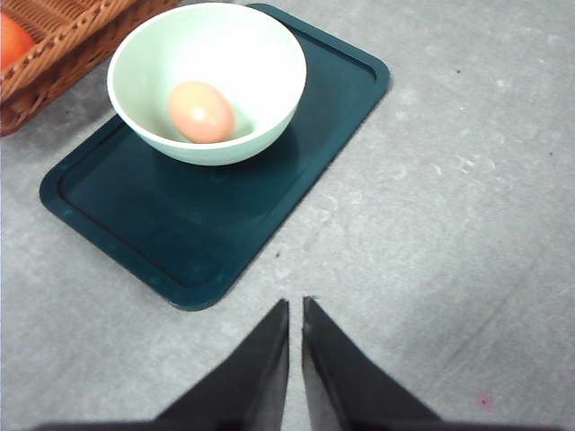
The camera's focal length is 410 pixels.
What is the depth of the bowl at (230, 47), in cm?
29.1
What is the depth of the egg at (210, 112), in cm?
28.2
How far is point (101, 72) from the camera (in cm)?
35.7
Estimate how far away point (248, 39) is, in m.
0.316
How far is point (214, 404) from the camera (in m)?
0.071
